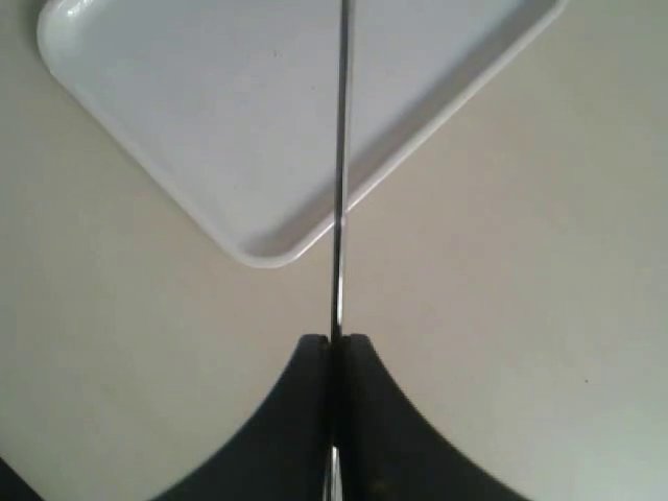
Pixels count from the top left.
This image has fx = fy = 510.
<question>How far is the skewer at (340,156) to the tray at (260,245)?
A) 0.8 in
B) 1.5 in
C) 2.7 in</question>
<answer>C</answer>
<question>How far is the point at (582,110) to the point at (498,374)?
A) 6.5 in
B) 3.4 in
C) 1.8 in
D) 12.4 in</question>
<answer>A</answer>
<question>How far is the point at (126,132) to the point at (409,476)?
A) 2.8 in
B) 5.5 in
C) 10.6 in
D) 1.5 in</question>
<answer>C</answer>
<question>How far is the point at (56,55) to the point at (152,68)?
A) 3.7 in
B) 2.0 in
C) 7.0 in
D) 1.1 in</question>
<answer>B</answer>
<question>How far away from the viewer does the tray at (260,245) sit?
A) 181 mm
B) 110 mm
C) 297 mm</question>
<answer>C</answer>
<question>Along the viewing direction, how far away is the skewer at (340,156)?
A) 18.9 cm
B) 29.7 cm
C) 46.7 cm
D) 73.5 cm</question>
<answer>B</answer>
